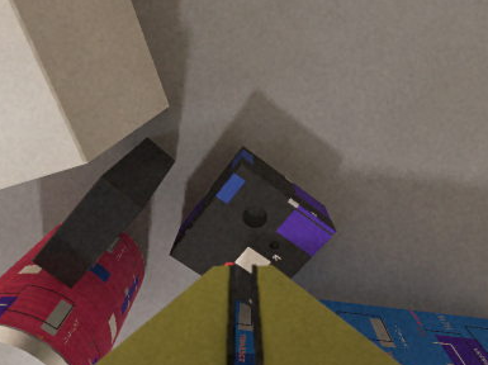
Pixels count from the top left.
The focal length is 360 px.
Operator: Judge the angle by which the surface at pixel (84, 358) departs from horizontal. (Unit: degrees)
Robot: Approximately 90°
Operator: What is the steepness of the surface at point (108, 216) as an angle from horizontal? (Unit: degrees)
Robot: Approximately 0°
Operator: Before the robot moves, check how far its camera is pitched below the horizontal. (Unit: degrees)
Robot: Approximately 70°
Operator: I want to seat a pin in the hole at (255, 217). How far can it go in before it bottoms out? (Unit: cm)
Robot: Approximately 0.6 centimeters
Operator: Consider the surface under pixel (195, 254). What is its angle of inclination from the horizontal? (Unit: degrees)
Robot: Approximately 0°
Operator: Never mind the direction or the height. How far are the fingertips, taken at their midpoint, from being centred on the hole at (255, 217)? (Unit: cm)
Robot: Approximately 3.1 centimeters
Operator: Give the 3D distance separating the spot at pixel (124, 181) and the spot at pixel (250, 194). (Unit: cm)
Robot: Approximately 6.8 centimeters
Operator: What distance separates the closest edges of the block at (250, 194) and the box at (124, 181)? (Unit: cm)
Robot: Approximately 2.9 centimeters
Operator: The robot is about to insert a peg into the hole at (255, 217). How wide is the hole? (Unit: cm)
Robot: Approximately 1.4 centimeters
